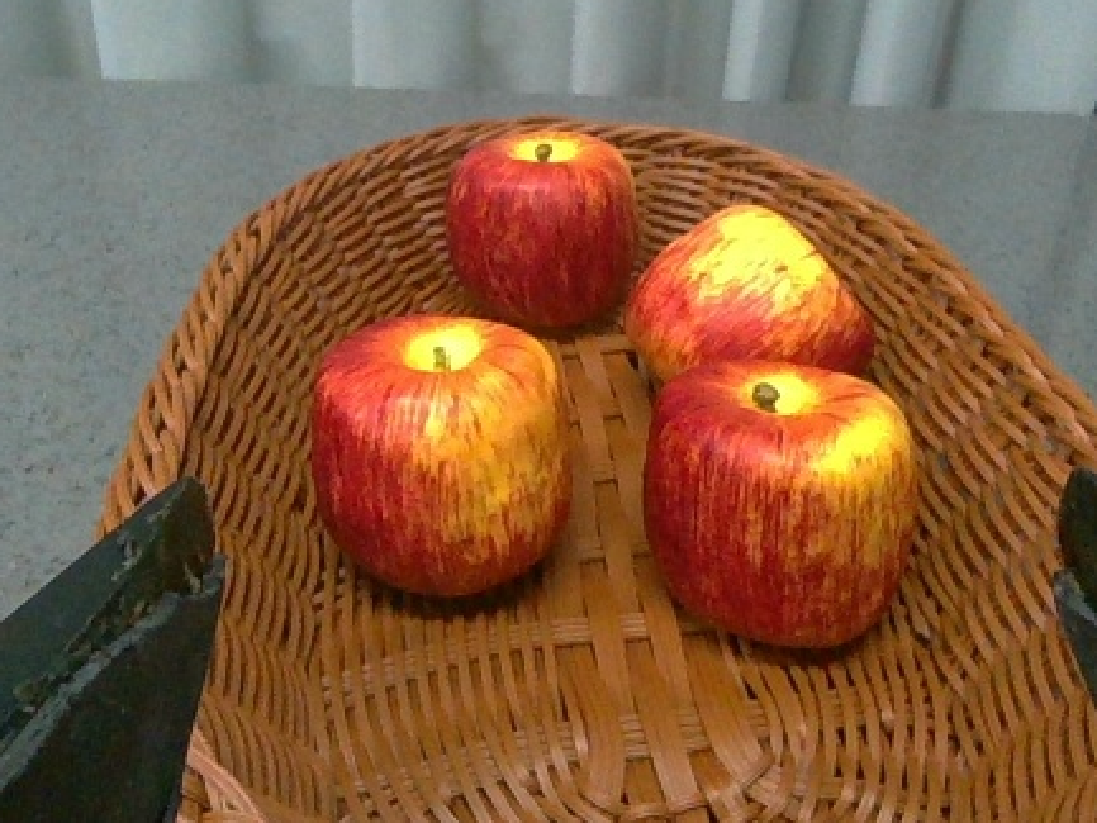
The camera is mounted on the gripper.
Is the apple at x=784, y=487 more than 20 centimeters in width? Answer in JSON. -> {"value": false}
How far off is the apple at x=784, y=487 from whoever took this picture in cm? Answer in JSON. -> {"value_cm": 22.7}
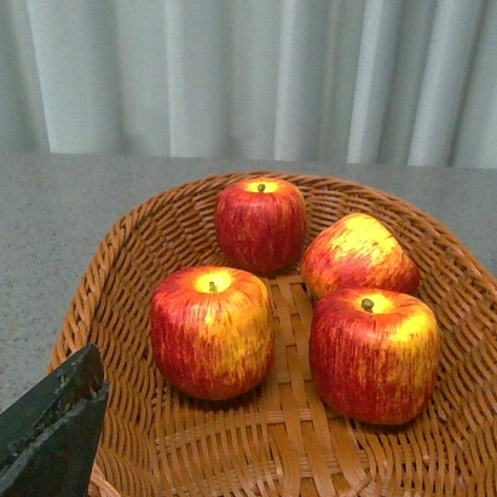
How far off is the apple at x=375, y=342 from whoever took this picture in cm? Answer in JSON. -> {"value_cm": 22.7}
